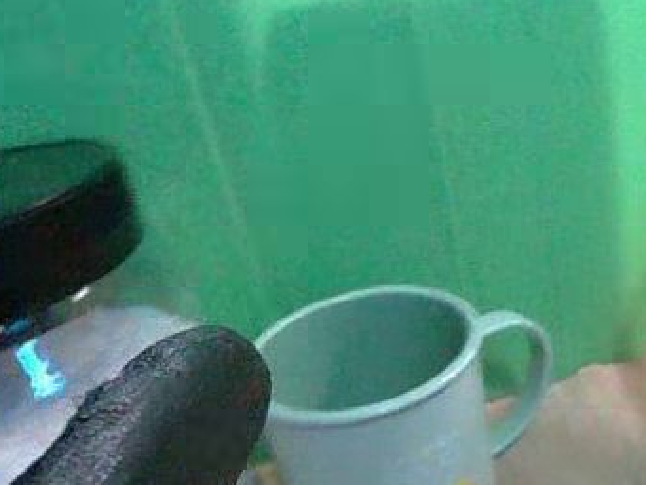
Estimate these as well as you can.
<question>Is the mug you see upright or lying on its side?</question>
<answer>The mug is upright, with its open rim facing up.</answer>
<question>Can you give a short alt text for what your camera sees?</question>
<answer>A pale mug in front of a green backdrop, with dark gripper parts at the left.</answer>
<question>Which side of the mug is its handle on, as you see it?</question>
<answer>The right side</answer>
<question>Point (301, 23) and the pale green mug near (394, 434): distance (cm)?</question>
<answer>roughly 14.6 cm</answer>
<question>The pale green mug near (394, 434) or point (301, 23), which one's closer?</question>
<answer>the pale green mug near (394, 434)</answer>
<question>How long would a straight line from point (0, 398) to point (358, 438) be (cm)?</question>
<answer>roughly 10.1 cm</answer>
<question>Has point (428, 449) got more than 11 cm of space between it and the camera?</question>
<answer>yes</answer>
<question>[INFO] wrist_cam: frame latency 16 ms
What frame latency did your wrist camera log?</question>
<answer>16 ms</answer>
